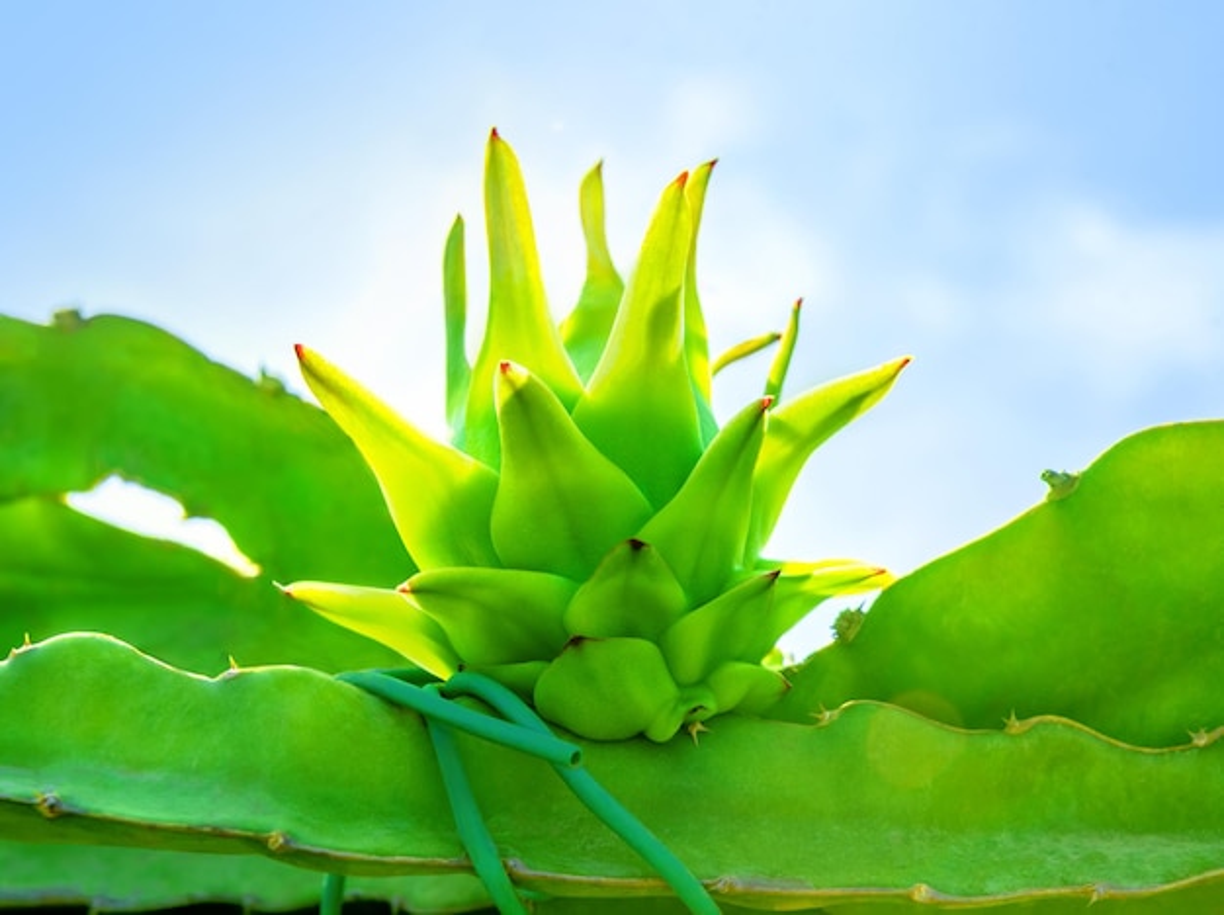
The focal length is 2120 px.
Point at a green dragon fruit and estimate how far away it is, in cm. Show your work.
Position in the image: (595, 489)
Edge pixels: (495, 131), (648, 736)
Size in the image = √((648 − 495)² + (736 − 131)²) = 624 px
True size ≈ 12.5 cm
Depth = focal length × true size / size in the image = 2120 × 12.5 / 624 = 42.5 cm
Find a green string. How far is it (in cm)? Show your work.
Position in the image: (466, 718)
Edge pixels: (343, 673), (581, 759)
Size in the image = √((581 − 343)² + (759 − 673)²) = 253 px
True size ≈ 4.8 cm
Depth = focal length × true size / size in the image = 2120 × 4.8 / 253 = 40.2 cm
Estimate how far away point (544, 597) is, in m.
0.417
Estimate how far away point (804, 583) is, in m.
0.447
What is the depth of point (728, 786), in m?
0.414
